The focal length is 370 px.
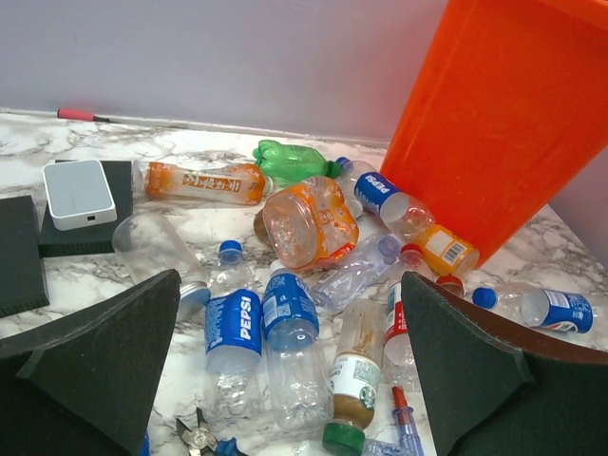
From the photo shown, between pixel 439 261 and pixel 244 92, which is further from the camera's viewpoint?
pixel 244 92

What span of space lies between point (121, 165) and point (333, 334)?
390 mm

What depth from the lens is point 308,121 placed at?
77.6cm

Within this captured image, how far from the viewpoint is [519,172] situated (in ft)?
1.595

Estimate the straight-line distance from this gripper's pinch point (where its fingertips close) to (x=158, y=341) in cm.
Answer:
5.3

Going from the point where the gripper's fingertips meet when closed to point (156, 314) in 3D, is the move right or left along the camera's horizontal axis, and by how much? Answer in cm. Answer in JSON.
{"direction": "left", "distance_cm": 4.4}

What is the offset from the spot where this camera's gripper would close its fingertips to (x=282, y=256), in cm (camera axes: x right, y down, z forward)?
(-2.5, 1.1, 33.1)

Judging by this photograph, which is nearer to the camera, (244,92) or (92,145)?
(92,145)

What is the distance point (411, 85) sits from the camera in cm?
76.0

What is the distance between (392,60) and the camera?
71.2 centimetres

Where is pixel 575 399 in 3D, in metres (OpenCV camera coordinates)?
(0.040, 0.025, 0.055)

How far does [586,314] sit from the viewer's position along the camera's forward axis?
21.14 inches

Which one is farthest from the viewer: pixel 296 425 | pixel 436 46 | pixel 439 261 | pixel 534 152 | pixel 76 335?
pixel 439 261

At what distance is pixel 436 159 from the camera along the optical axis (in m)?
0.559

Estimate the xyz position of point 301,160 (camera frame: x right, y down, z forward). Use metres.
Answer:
(-0.009, -0.123, 0.633)

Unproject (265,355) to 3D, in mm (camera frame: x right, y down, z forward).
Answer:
(-48, 141, 427)

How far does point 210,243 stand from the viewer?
1.721 feet

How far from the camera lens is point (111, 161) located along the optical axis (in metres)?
0.549

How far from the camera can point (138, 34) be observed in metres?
0.591

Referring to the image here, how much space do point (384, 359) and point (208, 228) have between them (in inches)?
11.81

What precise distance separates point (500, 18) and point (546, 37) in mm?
56

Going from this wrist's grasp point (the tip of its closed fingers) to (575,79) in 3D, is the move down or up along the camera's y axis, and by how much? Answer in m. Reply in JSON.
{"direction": "up", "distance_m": 0.186}

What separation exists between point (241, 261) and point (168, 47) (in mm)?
399

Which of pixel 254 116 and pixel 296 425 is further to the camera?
pixel 254 116

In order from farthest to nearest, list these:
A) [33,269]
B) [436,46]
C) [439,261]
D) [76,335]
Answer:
[439,261]
[436,46]
[33,269]
[76,335]

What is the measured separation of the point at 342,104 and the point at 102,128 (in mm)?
452

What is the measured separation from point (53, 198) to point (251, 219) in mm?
257
